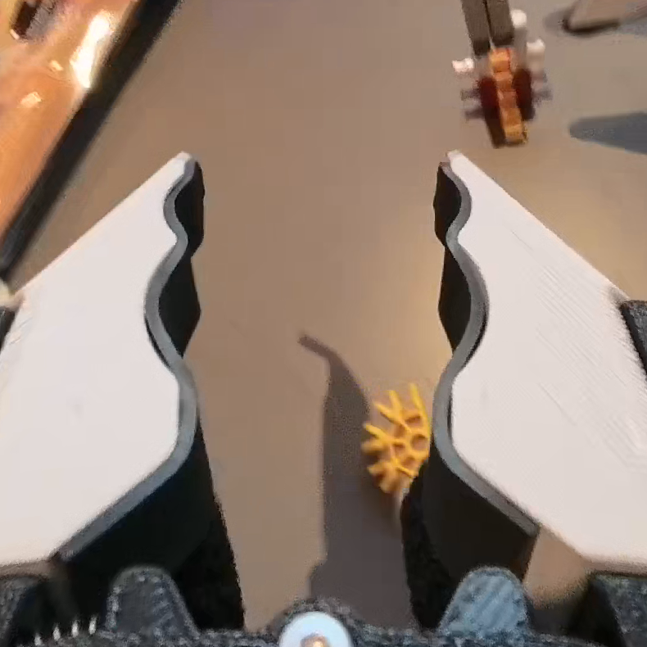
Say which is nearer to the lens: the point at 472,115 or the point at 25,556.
The point at 25,556
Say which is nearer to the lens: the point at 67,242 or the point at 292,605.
The point at 292,605
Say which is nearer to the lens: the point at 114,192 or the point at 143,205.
The point at 143,205
